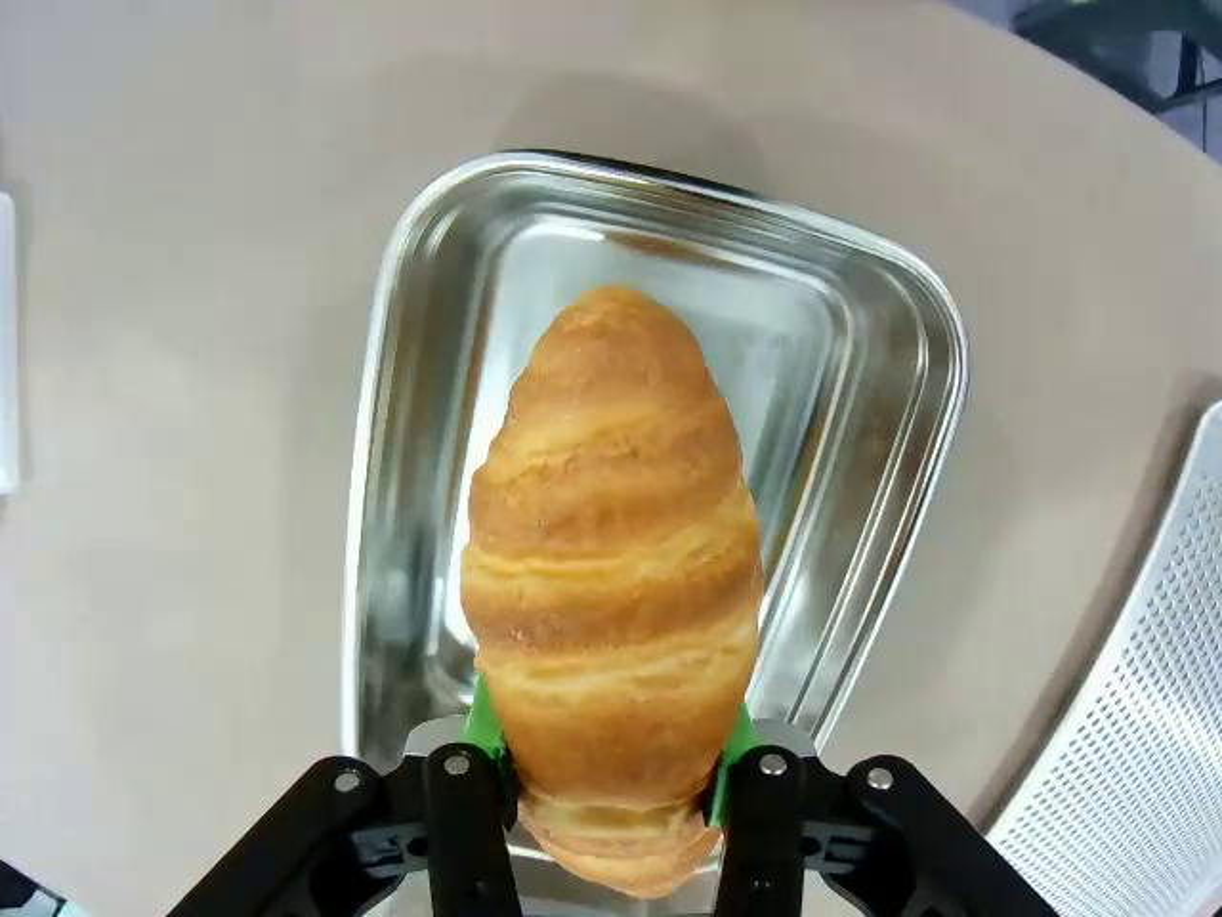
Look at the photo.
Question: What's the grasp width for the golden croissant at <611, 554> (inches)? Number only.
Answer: 2.0

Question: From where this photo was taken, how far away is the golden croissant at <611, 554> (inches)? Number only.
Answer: 4.0

